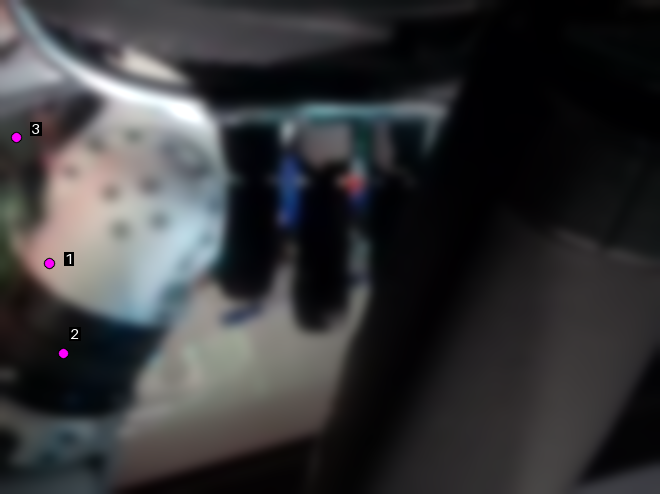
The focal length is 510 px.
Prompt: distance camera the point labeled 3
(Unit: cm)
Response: 46.8 centimeters

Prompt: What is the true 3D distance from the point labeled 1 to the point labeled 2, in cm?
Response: 3.8 centimeters

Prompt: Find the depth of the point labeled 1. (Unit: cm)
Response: 22.4 centimeters

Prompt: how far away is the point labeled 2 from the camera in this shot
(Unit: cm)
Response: 22.2 centimeters

